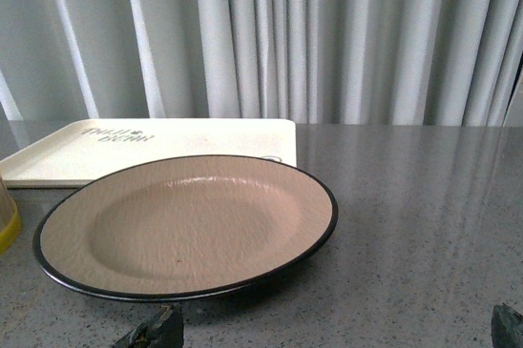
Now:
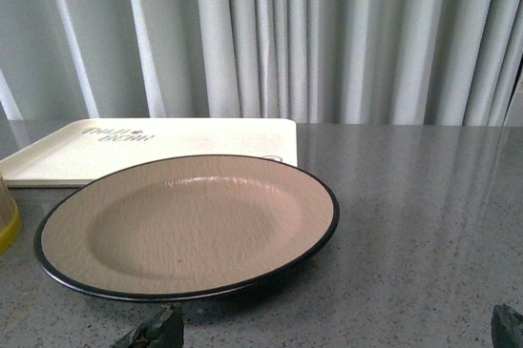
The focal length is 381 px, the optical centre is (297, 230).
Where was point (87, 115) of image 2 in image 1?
[87, 116]
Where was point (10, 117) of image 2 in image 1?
[9, 118]
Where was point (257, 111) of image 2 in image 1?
[256, 111]
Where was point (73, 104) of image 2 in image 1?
[73, 104]
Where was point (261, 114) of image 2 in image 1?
[261, 115]
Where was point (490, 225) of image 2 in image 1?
[488, 225]
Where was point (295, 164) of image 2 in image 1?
[294, 164]
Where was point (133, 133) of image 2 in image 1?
[132, 134]
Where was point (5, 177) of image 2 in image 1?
[4, 178]
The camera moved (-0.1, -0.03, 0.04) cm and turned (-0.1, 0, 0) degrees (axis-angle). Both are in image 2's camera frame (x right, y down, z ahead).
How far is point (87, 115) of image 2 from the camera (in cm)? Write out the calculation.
Same point in image 1: (87, 116)
Lens distortion: small
Corrected for the turn = (87, 116) rotated by (0.1, 0, 0) degrees = (87, 115)
Parallax in x = 87 - 87 = 0 px, too small to triangulate
Estimated depth: about 73.7 cm
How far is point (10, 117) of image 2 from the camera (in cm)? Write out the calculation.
Same point in image 1: (9, 118)
Lens distortion: small
Corrected for the turn = (9, 118) rotated by (0.1, 0, 0) degrees = (9, 117)
Parallax in x = 9 - 10 = -1 px, too small to triangulate
Estimated depth: about 71.9 cm
